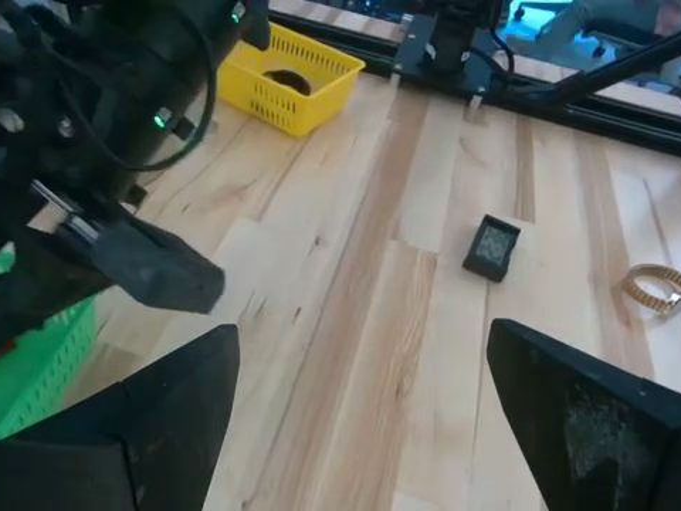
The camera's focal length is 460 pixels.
Looking at the surface at <639, 442> and the surface at <94, 136>, what sits nearer the lens is the surface at <639, 442>.
Ranking the surface at <527, 415> and the surface at <230, 459> by depth, the farther comes out as the surface at <230, 459>.
Between the surface at <639, 442> and the surface at <94, 136>, the distance is 19.5 cm.
In this image, the depth of the surface at <3, 128> is roughly 16.4 cm.
The surface at <514, 237> is at a depth of 41.6 cm.
The camera is separated from the surface at <134, 134> by 19.4 cm.
A straight line from the surface at <527, 415> to the surface at <230, 459> would be 22.0 cm long.
The estimated distance from the surface at <3, 128> to the surface at <134, 134> is 4.7 cm.
